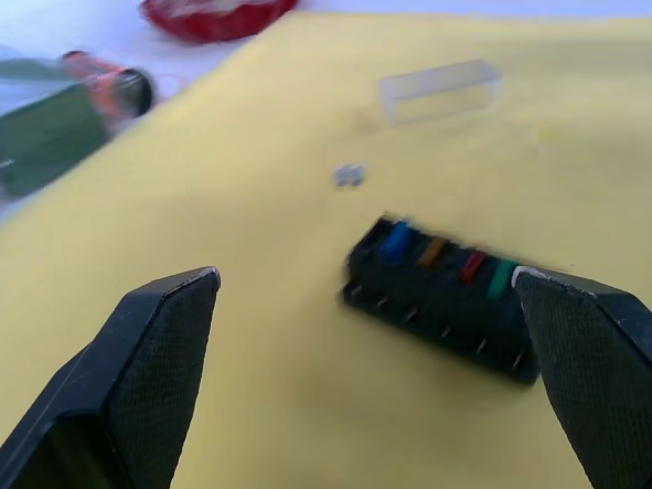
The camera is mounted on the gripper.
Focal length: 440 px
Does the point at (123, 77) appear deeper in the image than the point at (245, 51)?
no

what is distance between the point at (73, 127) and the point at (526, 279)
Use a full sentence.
The point at (73, 127) and the point at (526, 279) are 0.391 meters apart.

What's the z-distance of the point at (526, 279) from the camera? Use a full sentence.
The distance from the camera to the point at (526, 279) is 0.098 meters.

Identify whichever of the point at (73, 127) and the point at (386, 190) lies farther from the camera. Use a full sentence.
Of the point at (73, 127) and the point at (386, 190), the one farther from the camera is the point at (73, 127).

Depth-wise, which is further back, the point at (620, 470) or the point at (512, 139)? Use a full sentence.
Of the point at (620, 470) and the point at (512, 139), the more distant from the viewpoint is the point at (512, 139).

